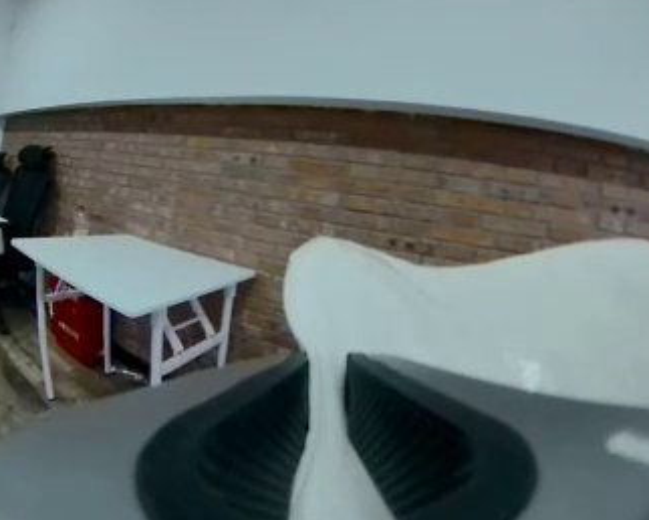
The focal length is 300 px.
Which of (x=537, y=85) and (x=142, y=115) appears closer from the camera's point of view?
(x=537, y=85)

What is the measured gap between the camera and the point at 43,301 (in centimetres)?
101.2

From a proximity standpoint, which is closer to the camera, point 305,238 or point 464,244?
point 464,244

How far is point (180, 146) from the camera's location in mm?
1263

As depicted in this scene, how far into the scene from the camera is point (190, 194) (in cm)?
127.5

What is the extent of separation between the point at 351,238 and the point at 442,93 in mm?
581

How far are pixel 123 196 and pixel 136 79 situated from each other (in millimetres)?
608

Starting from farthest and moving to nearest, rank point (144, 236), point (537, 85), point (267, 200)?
point (144, 236), point (267, 200), point (537, 85)

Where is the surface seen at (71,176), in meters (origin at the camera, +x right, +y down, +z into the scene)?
(-1.619, -0.479, 1.546)

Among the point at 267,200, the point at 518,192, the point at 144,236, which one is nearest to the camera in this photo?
the point at 518,192

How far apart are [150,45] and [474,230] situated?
5.383 ft

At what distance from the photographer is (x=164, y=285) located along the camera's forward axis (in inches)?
34.16

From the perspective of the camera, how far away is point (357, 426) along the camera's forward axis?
0.370 feet

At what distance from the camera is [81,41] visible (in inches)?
49.56

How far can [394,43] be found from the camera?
0.821 m

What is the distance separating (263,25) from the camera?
0.934 metres

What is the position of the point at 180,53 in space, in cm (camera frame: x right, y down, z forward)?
(-63.8, -88.6, 105.6)

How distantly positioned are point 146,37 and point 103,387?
5.839 ft

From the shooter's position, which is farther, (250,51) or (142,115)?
(142,115)

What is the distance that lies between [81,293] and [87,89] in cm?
112.7

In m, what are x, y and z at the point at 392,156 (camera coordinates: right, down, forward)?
(0.242, -0.364, 1.016)

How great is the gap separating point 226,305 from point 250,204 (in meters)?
0.410

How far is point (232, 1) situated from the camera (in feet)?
3.127
